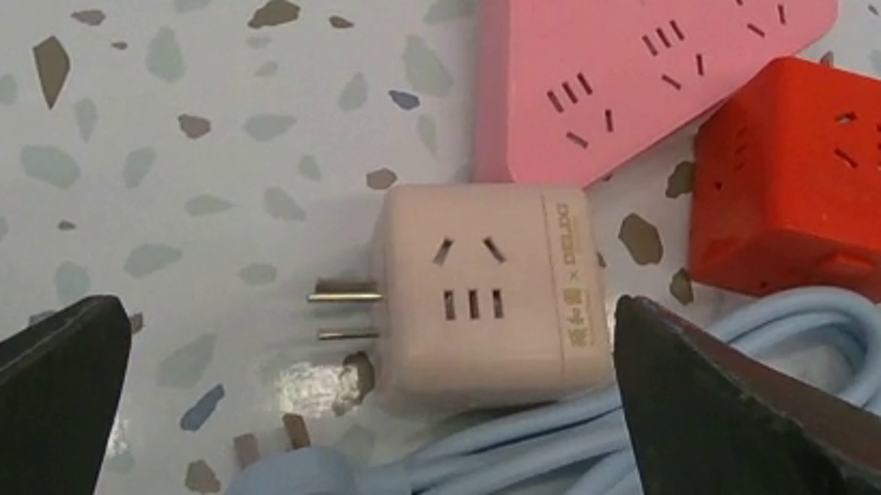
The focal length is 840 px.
With x set to the bright red plastic cube @ (823, 186)'s center column, would img[:, x:] contain the plug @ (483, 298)'s center?
no
Knock the bright red plastic cube @ (823, 186) into the plug: which way does the plug go on camera, right or left?
left
